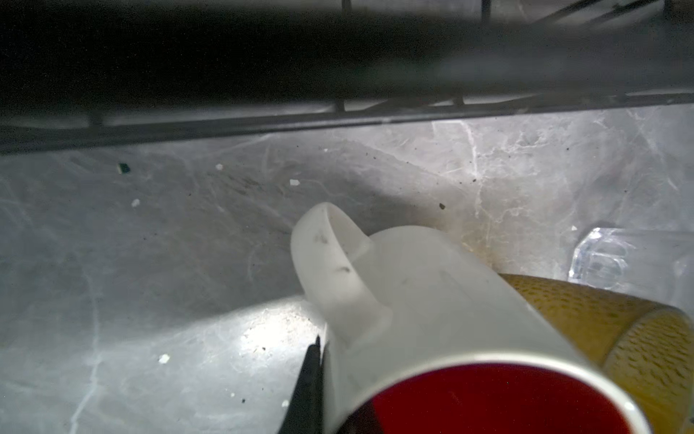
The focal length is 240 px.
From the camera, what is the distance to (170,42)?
10.7cm

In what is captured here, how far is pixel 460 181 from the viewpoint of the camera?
0.156 metres

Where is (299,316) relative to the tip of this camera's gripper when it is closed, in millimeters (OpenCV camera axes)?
(-18, 1, 44)

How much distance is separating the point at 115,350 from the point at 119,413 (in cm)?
3.2

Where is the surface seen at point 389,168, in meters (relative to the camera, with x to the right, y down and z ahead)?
(0.033, -0.028, 0.142)

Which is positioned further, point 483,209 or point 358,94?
point 483,209

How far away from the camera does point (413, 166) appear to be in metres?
0.146

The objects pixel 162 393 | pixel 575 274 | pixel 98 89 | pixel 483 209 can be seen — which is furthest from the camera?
pixel 575 274

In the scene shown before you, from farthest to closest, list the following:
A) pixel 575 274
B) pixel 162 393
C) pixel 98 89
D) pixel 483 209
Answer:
pixel 575 274, pixel 483 209, pixel 162 393, pixel 98 89

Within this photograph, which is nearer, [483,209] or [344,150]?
[344,150]

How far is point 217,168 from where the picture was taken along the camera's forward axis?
0.119 metres

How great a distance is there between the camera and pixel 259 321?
0.133 meters

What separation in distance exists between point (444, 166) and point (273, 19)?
0.120 m

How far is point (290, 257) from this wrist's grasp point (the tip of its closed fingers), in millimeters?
55

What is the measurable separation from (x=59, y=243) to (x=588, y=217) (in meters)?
0.334

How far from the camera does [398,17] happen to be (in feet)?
0.435

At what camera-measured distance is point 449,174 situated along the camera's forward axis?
153 mm

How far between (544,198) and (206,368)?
0.800ft

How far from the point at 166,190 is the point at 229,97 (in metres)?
0.051

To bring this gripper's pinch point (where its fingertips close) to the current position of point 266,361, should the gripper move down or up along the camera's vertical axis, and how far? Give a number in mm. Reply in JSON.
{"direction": "down", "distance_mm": 24}

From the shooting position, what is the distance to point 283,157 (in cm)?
12.6

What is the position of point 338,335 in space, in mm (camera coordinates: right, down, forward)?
(2, 28, 64)

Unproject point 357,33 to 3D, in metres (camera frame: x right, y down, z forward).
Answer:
(0.013, -0.092, 0.128)

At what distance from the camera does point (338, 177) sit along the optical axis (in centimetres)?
13.5

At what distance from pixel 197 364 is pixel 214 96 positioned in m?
0.127

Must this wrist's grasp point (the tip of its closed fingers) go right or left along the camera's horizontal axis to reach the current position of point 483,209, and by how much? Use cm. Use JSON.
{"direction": "right", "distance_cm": 10.3}

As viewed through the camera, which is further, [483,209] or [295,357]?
[483,209]
